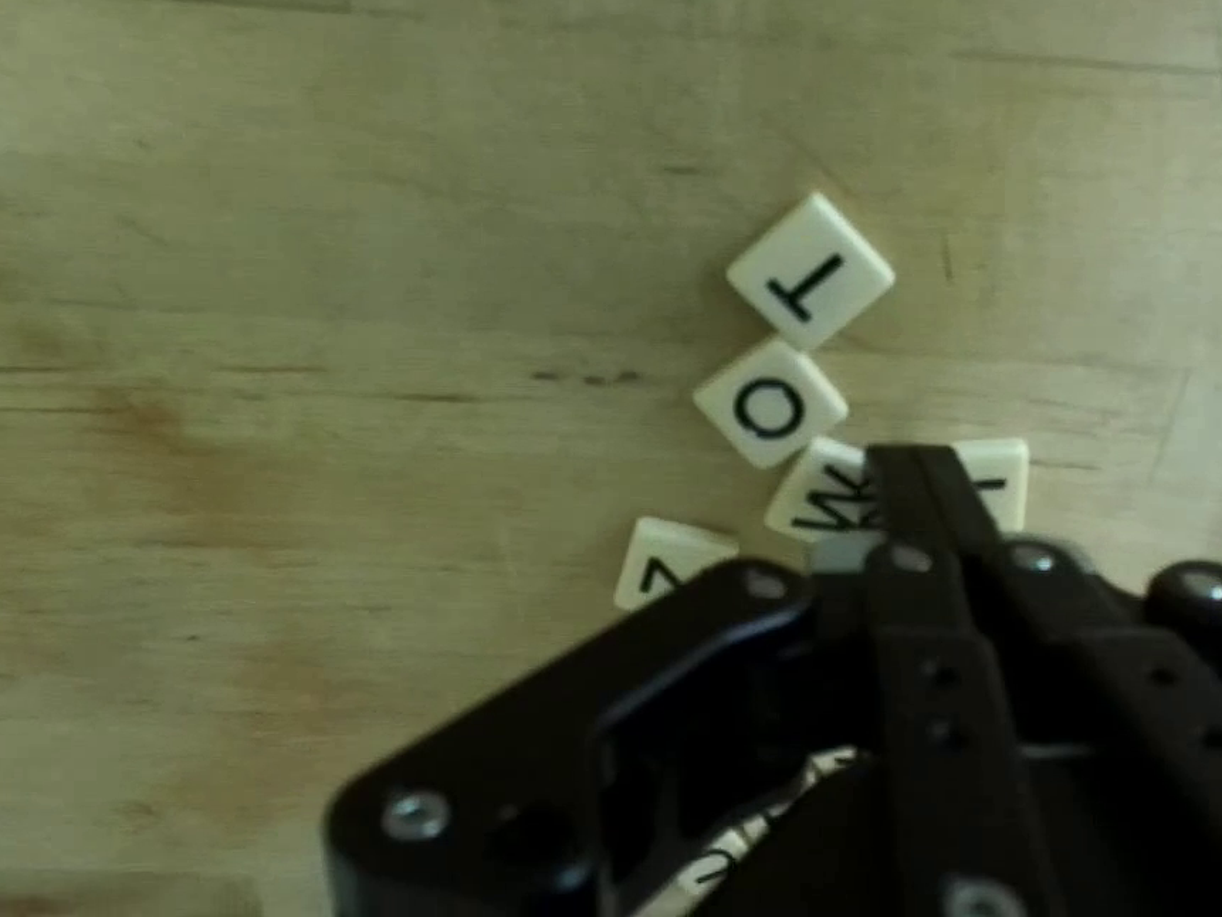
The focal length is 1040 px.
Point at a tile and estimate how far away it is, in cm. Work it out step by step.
Position in the image: (813, 273)
Edge pixels: (765, 317), (858, 233)
Apparent size = sqrt((858 - 765)^2 + (317 - 233)^2) = 125 px
Actual size: about 1.9 cm
Distance from the camera = focal length * actual size / apparent size = 1040 * 1.9 / 125 = 15.8 cm
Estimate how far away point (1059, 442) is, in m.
0.175
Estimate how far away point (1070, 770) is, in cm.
9.4
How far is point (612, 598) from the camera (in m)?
0.192
